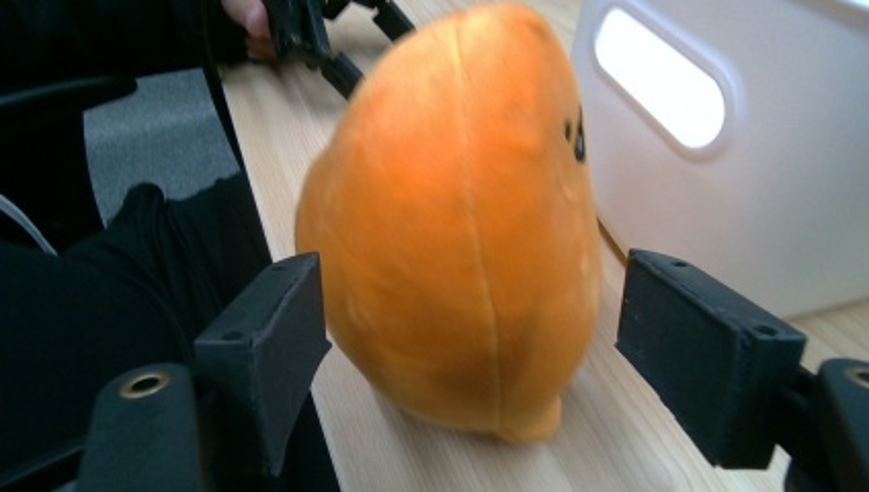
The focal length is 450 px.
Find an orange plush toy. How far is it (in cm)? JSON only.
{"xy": [447, 224], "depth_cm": 10.9}
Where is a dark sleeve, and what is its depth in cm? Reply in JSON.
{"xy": [68, 37], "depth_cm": 32.8}
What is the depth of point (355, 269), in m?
0.120
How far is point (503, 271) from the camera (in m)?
0.113
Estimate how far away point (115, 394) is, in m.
0.060
